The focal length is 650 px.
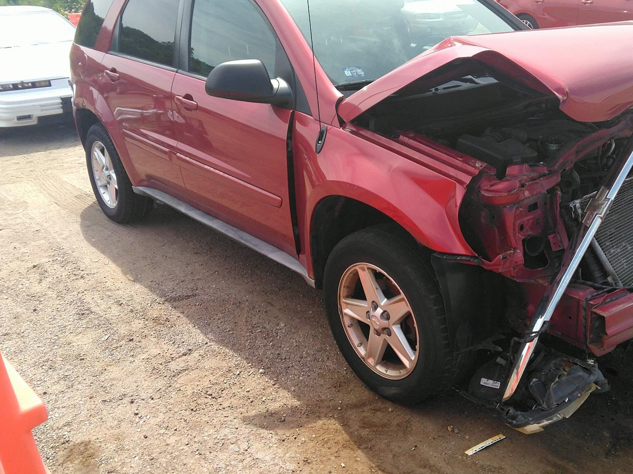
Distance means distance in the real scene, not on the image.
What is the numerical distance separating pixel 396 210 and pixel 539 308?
72 cm

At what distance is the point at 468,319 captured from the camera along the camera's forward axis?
2.76 m

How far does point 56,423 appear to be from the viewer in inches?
131

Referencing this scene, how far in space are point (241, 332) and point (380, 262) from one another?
1.37m

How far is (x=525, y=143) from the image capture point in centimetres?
290

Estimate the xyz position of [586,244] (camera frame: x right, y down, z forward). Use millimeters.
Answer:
(1107, 32, 2579)

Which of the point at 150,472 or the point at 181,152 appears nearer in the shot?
the point at 150,472

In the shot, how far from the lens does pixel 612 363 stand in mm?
3253

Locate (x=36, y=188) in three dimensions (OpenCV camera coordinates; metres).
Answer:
(-2.95, -0.52, 7.12)

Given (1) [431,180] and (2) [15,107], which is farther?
(2) [15,107]

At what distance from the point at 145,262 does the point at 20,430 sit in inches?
137

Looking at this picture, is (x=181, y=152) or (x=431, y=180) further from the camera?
(x=181, y=152)

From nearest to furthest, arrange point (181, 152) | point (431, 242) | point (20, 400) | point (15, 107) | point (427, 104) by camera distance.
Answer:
1. point (20, 400)
2. point (431, 242)
3. point (427, 104)
4. point (181, 152)
5. point (15, 107)

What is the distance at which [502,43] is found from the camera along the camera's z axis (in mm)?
2524

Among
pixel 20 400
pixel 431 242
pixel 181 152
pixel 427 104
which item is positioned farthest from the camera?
pixel 181 152

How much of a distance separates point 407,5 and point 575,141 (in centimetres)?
147

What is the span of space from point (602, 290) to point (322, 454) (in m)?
1.42

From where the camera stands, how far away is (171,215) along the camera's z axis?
5936 millimetres

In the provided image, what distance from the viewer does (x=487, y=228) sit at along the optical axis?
2632mm

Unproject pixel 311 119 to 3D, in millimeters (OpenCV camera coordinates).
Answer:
(-23, -589, 3240)

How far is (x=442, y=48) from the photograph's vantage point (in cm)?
260

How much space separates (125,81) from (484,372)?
3.36 meters

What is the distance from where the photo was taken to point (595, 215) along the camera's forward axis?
2631mm
